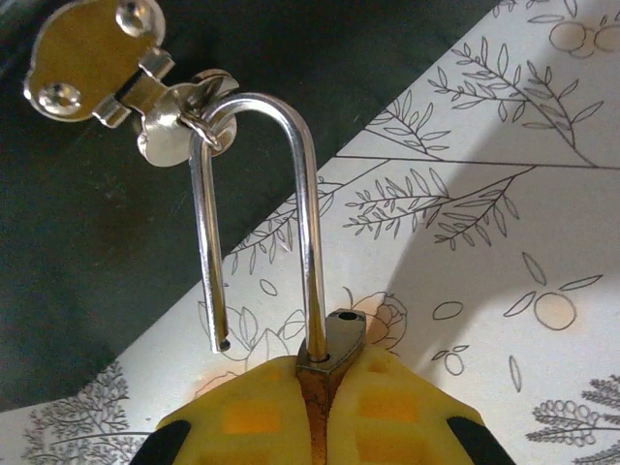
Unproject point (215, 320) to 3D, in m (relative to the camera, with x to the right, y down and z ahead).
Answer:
(-0.022, 0.020, 0.084)

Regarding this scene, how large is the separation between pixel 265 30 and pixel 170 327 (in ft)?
0.33

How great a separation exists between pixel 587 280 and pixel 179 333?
4.85 inches

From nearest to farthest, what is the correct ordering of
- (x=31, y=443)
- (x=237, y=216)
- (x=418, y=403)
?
(x=418, y=403) < (x=237, y=216) < (x=31, y=443)

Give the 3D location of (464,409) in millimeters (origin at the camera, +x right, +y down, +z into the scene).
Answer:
(26, 31, 65)

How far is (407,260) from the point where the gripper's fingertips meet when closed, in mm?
41

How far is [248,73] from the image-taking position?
0.09 metres

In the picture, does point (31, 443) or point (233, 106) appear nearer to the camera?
point (233, 106)

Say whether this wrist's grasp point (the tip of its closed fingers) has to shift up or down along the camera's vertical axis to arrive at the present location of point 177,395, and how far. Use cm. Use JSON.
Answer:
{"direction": "down", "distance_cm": 1.9}

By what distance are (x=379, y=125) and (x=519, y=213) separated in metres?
0.05

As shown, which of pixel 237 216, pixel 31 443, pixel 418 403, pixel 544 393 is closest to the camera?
pixel 418 403

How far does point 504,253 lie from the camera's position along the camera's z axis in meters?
0.10

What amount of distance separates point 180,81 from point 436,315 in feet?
0.28

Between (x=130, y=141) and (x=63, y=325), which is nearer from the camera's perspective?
(x=130, y=141)

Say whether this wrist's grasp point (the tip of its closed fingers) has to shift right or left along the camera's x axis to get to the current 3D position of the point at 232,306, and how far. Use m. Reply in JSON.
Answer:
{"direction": "left", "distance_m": 0.028}

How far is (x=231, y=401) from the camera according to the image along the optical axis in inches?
2.77

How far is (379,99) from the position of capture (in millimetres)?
117

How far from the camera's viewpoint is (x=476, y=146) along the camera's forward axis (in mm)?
109

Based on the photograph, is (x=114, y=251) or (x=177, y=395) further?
(x=177, y=395)

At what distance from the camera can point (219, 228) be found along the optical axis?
0.389ft

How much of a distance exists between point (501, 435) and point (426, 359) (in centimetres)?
2.4

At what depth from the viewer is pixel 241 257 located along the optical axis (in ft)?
0.42

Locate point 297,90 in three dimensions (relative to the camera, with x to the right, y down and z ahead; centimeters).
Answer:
(-0.4, -3.7, 9.8)

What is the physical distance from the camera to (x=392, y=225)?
11.3cm

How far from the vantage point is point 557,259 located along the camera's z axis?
9.7cm

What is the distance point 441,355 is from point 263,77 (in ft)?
0.28

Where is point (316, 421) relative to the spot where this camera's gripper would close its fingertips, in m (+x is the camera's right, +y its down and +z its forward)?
(0.000, 0.003, -0.017)
